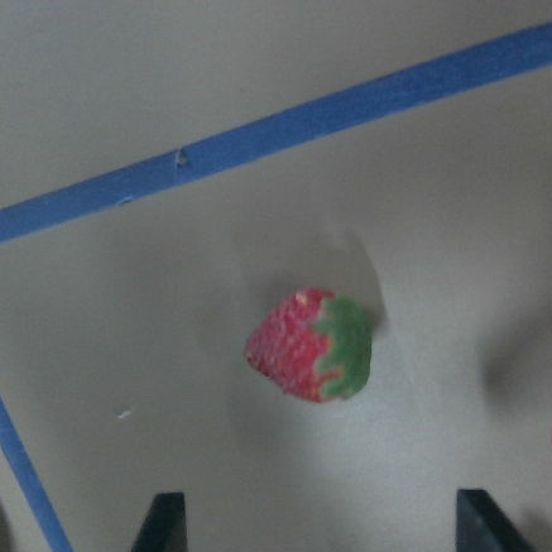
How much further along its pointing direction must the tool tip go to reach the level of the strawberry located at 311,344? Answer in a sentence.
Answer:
The along-axis distance from the fingertips to the strawberry located at 311,344 works out to 0.010 meters.
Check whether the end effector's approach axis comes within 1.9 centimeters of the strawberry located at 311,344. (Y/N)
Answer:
N
